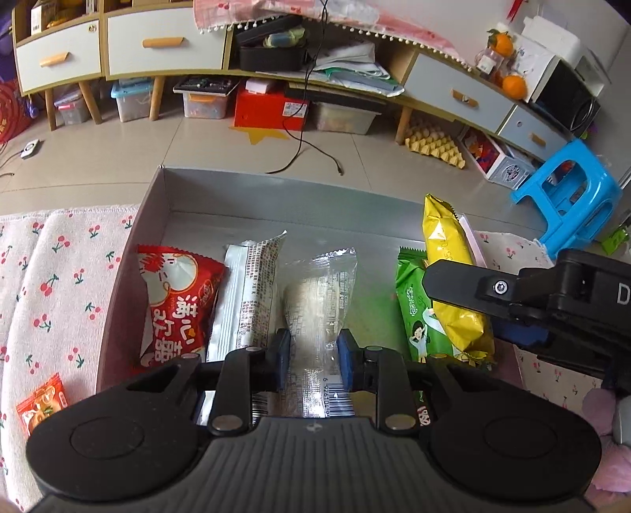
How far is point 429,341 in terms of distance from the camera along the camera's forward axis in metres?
0.167

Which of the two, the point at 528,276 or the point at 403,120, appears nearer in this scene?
the point at 528,276

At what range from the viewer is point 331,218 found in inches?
8.94

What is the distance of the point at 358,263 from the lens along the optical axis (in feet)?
0.740

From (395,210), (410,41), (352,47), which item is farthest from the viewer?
(352,47)

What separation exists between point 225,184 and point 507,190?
135.3cm

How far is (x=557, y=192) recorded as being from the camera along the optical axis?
1052mm

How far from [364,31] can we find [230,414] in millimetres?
903

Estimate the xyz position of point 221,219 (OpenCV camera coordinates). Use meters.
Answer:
(-0.067, -0.036, 0.208)

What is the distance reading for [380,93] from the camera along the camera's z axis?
0.751 m

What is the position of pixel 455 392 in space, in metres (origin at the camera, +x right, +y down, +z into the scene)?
(0.039, 0.034, 0.069)

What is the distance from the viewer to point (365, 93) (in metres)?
0.769

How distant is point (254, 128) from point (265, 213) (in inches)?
29.87

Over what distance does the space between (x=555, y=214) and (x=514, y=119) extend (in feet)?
1.344

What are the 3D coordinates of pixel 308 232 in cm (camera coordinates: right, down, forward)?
(-0.3, -2.8, 22.7)

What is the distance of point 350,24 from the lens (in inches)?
23.23

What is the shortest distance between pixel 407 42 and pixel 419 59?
74mm

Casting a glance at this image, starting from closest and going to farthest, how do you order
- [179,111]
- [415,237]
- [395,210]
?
[395,210], [415,237], [179,111]

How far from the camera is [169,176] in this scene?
0.173 metres

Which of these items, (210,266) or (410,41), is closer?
(210,266)

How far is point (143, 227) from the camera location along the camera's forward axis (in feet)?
0.495

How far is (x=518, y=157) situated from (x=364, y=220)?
1.222 metres

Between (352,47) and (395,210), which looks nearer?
(395,210)
